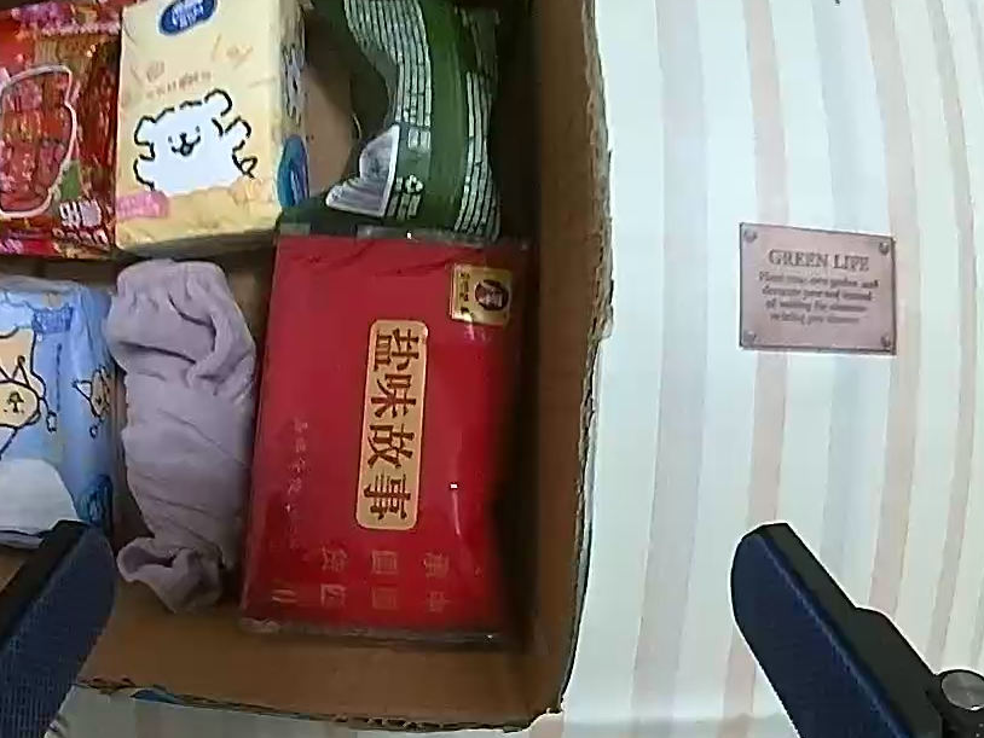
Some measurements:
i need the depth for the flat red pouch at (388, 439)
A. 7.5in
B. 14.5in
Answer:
A
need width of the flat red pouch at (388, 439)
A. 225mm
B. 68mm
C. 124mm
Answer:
B
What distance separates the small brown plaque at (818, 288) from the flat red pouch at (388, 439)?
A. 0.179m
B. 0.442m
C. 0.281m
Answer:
A
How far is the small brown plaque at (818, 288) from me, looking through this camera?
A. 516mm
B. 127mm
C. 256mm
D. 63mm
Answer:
C
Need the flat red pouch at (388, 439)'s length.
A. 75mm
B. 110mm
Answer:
B
